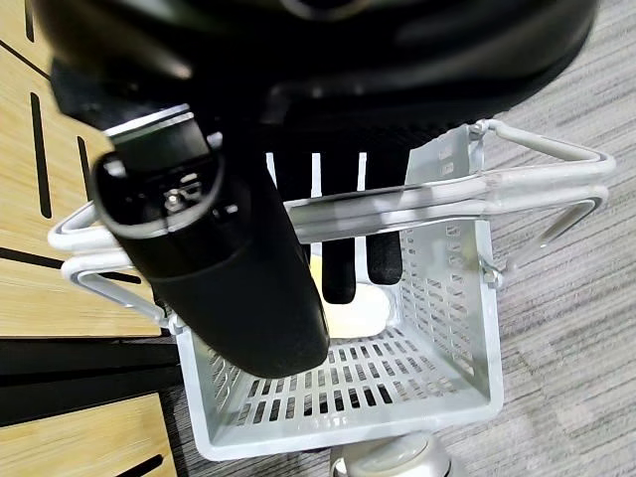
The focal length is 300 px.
For this image, determine the depth of point 518,289. Measure in inches. Digits only.
22.5
Point 280,425 and point 542,370: how much farther off is the second one? Measure in inches. Digits only.
9.8
How far into the scene is point 61,60, counting from the camera? Measure in inches. Digits only.
1.8
Seen from the camera, which is farther off, point 571,126 or point 485,396?
point 571,126
Determine the distance from point 571,126 to point 61,60. Measure in inches. Digits only.
33.4
If I'm looking through this camera, how far away is point 607,78? Measure in inches. Digits only.
25.0
